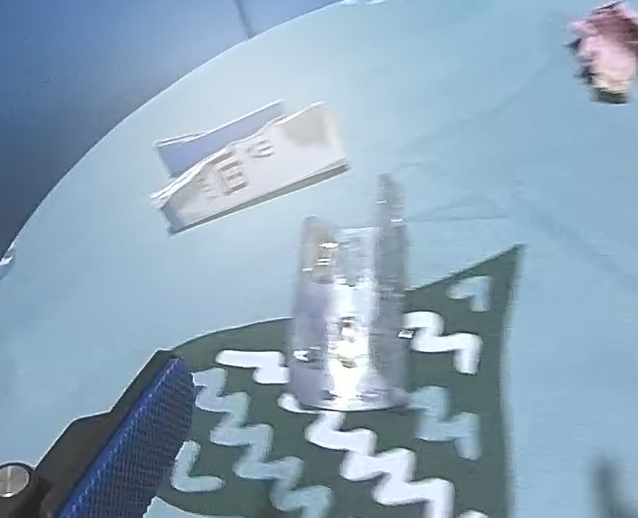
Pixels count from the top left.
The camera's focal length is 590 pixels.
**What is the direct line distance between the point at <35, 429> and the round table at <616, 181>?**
25.8 centimeters.

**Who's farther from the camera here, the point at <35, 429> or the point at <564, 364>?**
The point at <35, 429>.

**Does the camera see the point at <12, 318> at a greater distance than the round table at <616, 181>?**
Yes.

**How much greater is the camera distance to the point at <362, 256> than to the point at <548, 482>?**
5.8 centimeters.

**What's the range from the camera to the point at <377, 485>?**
17.7 centimeters.

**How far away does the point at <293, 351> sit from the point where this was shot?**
19.7 centimeters.

